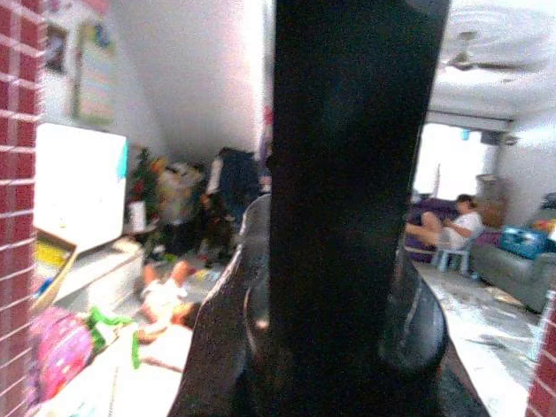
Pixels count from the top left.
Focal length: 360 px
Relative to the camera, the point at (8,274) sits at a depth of 49.3 centimetres.
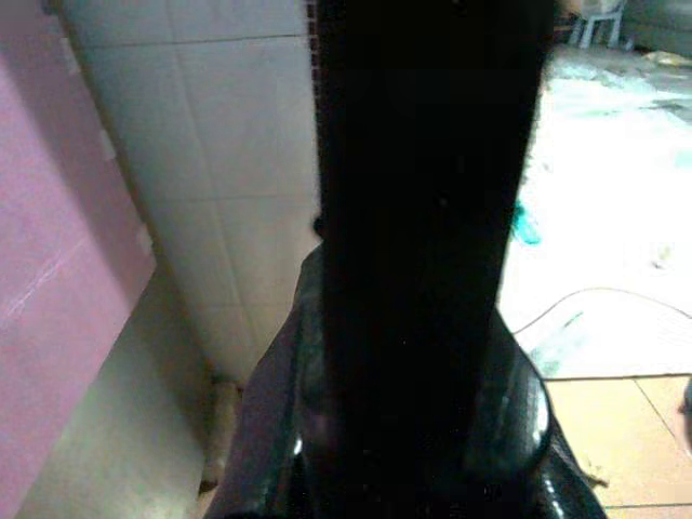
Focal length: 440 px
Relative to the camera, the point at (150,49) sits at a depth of 58.3 centimetres.
